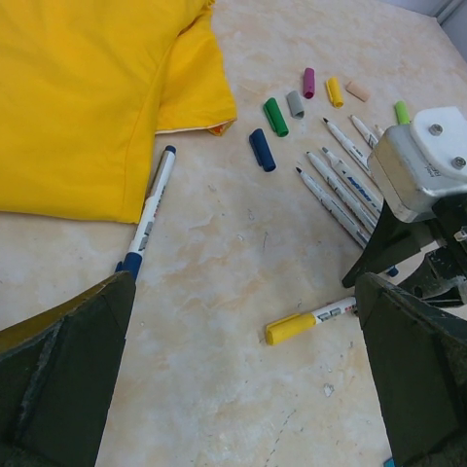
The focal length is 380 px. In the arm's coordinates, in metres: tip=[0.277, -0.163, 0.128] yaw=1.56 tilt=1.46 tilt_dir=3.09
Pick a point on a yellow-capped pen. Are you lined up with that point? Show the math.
Yellow-capped pen: pixel (293, 325)
Where the gripper would land if it went straight down: (173, 356)
Error right in the image: about 0.082 m
Error up in the image: about 0.030 m
Image right, in the arm's axes = (cos(yaw), sin(yaw)) = (cos(1.56), sin(1.56)) = (0.011, 1.000)
Image up, in the arm's axes = (-sin(yaw), cos(yaw)) = (-1.000, 0.011)
Move = error right * image right + error up * image up = 0.082 * (0.011, 1.000) + 0.030 * (-1.000, 0.011) = (-0.029, 0.082) m
Goal = tip + move = (0.277, -0.163) + (-0.029, 0.082) = (0.248, -0.081) m
Length of the move = sqrt((-0.029)^2 + 0.082^2) = 0.087 m
Lined up (within 0.02 m)? 0.087 >= 0.02, so no
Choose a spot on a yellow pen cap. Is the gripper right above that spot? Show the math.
Yellow pen cap: pixel (334, 91)
Where the gripper would land if it went straight down: (173, 356)
Error right in the image: about 0.151 m
Error up in the image: about 0.321 m
Image right, in the arm's axes = (cos(yaw), sin(yaw)) = (cos(1.56), sin(1.56)) = (0.011, 1.000)
Image up, in the arm's axes = (-sin(yaw), cos(yaw)) = (-1.000, 0.011)
Move = error right * image right + error up * image up = 0.151 * (0.011, 1.000) + 0.321 * (-1.000, 0.011) = (-0.319, 0.155) m
Goal = tip + move = (0.277, -0.163) + (-0.319, 0.155) = (-0.042, -0.008) m
Length of the move = sqrt((-0.319)^2 + 0.155^2) = 0.355 m
Lined up (within 0.02 m)? 0.355 >= 0.02, so no
